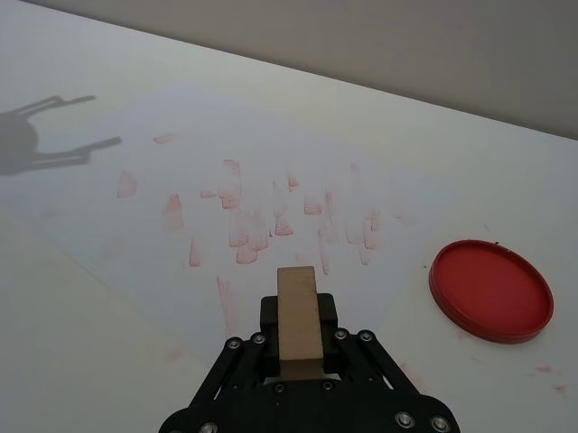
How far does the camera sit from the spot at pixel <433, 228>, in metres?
Somewhere near 0.264 metres.
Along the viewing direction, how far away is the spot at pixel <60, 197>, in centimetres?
Close to 27.5 centimetres.
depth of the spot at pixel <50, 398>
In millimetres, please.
Approximately 187 millimetres.
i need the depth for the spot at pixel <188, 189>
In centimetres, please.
That's 28.2 centimetres.
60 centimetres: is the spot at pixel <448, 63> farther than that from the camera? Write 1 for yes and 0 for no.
0
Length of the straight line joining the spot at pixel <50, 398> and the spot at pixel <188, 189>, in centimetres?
roughly 15.9 centimetres
